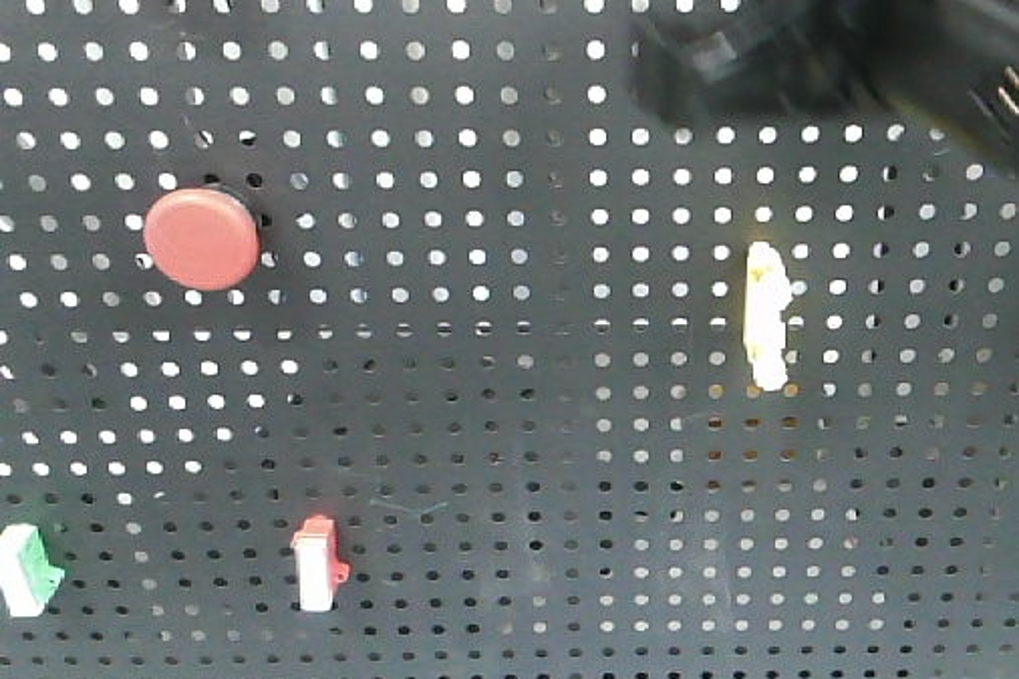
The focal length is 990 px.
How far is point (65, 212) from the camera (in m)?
0.371
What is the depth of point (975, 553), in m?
0.455
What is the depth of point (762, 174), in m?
0.373
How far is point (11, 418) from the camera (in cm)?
40.9
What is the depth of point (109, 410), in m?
0.411
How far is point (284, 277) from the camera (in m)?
0.385
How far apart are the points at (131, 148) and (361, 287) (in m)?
0.095
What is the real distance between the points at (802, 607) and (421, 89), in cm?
28.7
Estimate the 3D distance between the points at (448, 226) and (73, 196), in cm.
13.8
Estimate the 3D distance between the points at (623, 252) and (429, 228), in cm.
7.5
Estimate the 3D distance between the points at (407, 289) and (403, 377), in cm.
4.1
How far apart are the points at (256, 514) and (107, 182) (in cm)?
15.4
